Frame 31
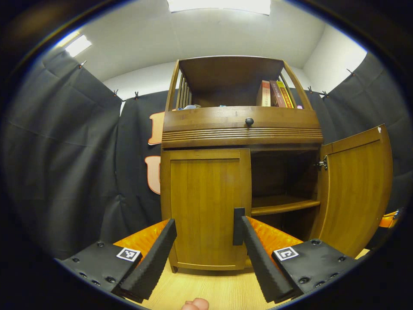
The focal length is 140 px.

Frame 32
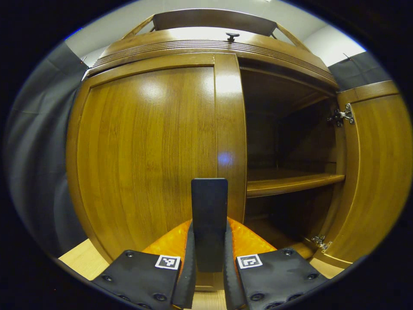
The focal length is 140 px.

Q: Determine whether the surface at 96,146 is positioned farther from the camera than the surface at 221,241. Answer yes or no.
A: yes
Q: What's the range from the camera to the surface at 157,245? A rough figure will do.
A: approximately 8 cm
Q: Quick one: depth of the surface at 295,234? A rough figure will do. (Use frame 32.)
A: approximately 33 cm
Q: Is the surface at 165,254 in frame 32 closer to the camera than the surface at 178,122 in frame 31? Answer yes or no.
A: yes
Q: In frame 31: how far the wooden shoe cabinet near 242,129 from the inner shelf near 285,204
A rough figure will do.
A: approximately 34 cm
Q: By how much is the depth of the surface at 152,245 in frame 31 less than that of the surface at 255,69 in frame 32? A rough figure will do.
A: 10 cm
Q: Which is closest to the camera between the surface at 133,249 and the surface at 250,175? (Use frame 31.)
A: the surface at 133,249
